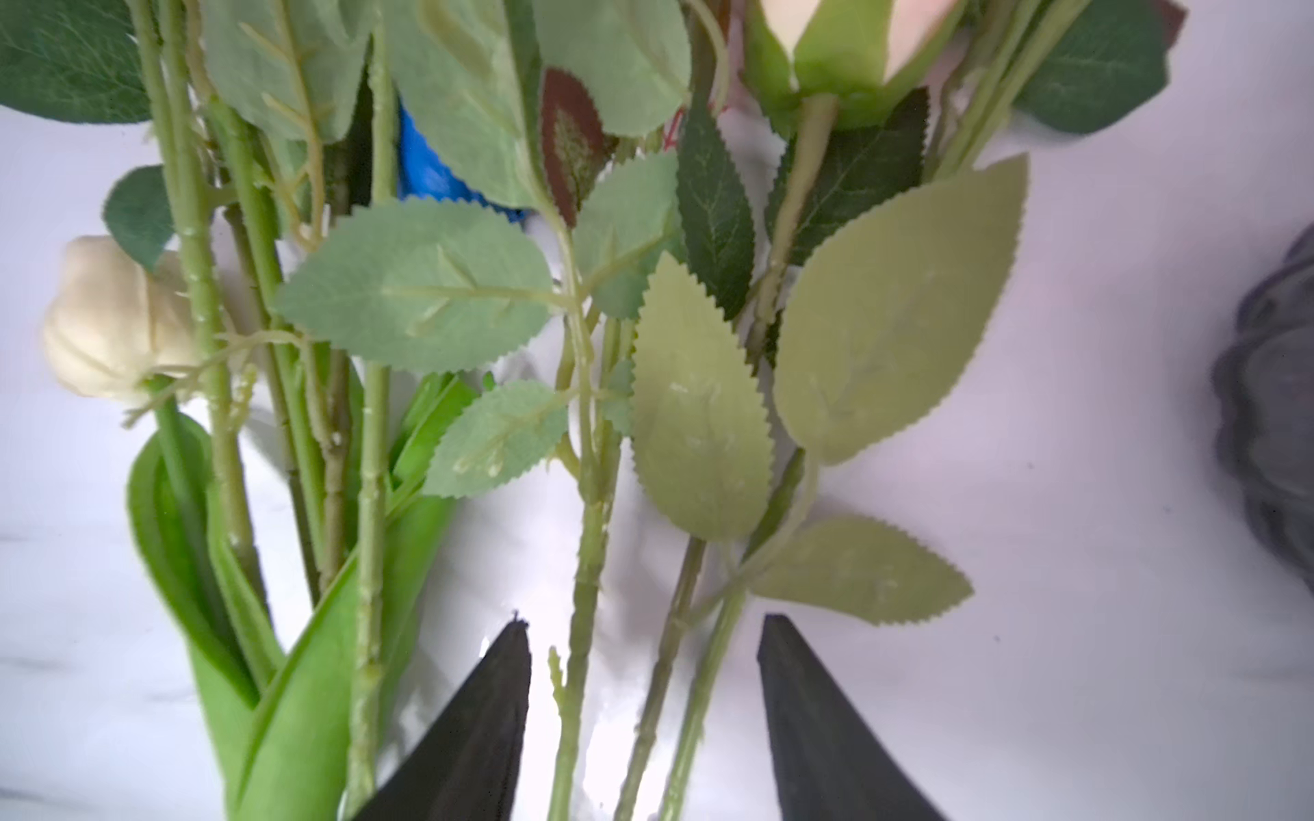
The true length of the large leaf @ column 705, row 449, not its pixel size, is 5.1 cm.
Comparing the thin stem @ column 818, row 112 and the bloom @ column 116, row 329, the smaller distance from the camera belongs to the thin stem.
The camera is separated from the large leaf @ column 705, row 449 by 9.4 cm.
